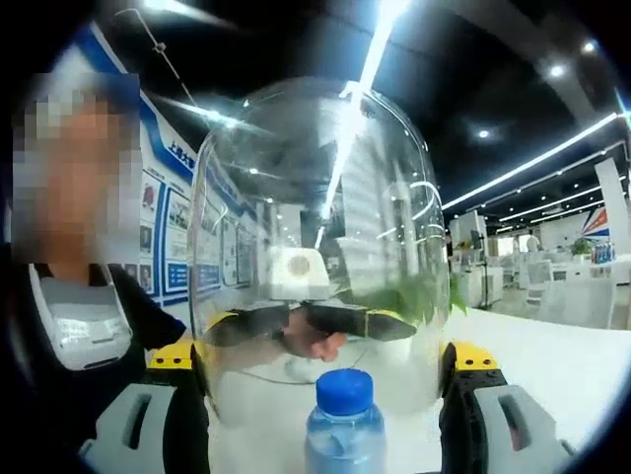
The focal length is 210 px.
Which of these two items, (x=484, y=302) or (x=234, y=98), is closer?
(x=234, y=98)

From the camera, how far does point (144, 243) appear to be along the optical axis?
131.6 cm

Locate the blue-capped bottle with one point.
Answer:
(344,425)

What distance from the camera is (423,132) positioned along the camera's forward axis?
2382mm

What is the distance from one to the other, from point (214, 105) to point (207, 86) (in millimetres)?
274

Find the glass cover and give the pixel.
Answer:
[315, 227]

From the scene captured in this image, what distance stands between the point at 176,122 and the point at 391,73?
2.418 metres

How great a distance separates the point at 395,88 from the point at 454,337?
2374 mm

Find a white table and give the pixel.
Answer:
(552, 365)

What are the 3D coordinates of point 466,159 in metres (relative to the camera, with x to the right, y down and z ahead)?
(2.379, -1.389, 2.685)

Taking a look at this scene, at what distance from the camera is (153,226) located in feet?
4.761

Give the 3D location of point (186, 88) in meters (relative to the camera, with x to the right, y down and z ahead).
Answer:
(-1.449, -1.632, 1.382)

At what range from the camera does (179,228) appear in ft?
6.349

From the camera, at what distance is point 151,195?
1.405m

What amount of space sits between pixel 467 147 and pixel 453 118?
28.27 inches

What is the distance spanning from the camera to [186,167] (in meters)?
2.020

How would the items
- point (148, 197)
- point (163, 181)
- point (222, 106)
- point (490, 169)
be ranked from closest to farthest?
point (148, 197)
point (163, 181)
point (222, 106)
point (490, 169)

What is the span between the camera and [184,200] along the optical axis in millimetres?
2028

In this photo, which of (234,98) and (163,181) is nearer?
(163,181)

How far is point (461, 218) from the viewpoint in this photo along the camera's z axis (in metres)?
3.900
